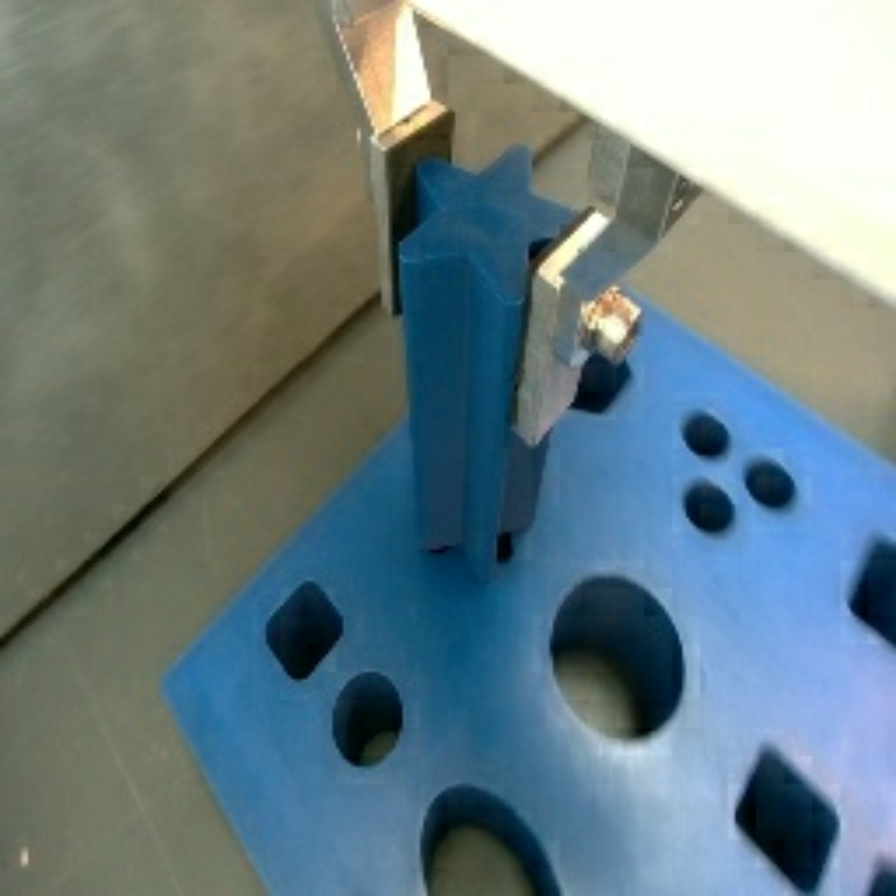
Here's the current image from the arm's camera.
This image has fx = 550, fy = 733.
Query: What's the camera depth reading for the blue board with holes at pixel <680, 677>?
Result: About 7.0 inches.
